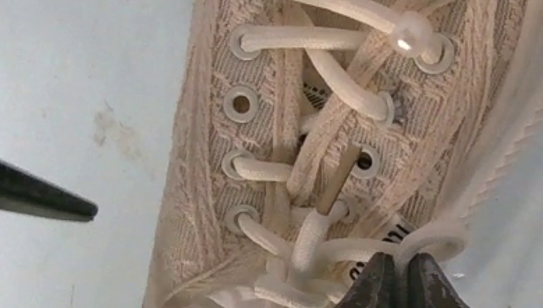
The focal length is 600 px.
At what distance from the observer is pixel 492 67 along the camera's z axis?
0.13 m

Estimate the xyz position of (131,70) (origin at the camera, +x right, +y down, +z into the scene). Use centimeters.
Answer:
(-5.3, -3.2, 25.4)

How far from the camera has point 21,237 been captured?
32.9 cm

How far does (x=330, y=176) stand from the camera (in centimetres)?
15.2

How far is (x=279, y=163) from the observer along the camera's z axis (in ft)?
0.51

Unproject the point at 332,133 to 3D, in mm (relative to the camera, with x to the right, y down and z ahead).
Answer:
(15, -5, 148)

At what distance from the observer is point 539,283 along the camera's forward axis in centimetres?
18.4

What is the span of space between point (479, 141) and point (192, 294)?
0.09m

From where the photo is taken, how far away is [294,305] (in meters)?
0.15

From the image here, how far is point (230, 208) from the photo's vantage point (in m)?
0.16

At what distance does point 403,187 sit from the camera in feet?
0.46

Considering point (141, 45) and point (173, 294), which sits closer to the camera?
point (173, 294)

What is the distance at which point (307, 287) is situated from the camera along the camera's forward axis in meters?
0.15

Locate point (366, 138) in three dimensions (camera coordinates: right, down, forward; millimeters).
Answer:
(23, -4, 145)

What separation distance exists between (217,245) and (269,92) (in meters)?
0.04

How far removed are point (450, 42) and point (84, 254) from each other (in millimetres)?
229

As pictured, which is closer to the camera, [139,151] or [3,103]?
[139,151]

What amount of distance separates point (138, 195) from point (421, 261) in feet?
0.56

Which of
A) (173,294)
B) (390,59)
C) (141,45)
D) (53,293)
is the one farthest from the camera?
(53,293)

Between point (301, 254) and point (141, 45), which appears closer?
point (301, 254)

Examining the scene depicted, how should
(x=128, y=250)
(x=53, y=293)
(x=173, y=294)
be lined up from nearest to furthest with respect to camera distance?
(x=173, y=294) < (x=128, y=250) < (x=53, y=293)

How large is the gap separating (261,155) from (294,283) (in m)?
0.03

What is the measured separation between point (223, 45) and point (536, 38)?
7.5cm
